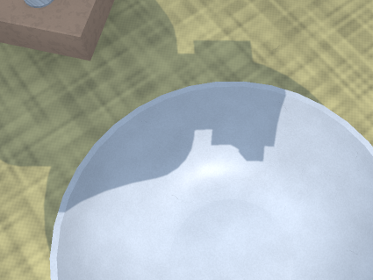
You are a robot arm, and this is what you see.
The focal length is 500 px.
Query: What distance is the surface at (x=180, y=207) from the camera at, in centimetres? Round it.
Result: 28cm
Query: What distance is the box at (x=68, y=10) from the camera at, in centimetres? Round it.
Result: 31cm
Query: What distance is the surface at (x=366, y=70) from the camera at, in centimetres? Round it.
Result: 31cm
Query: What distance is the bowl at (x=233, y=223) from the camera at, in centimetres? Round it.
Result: 27cm
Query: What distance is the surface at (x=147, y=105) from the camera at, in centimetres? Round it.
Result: 25cm
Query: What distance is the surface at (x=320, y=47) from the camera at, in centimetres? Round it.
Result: 32cm
